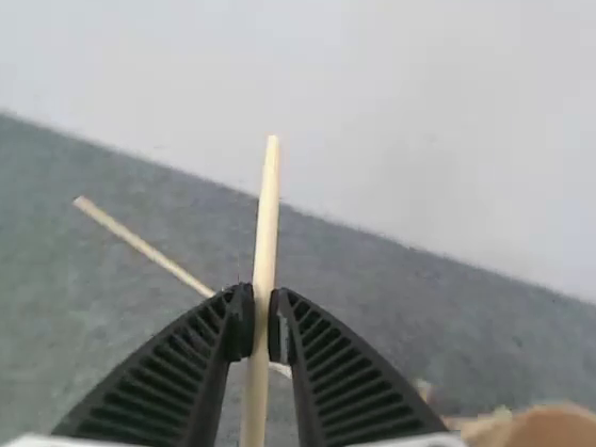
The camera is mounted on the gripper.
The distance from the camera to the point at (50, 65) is 40.8 cm.
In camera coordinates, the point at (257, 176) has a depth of 46.1 cm.
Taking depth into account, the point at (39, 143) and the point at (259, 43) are 24.0 cm apart.
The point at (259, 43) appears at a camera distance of 35.1 cm.
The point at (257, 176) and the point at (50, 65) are 19.9 cm apart.
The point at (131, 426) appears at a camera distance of 8.2 cm.
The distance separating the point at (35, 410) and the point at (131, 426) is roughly 30.1 cm.
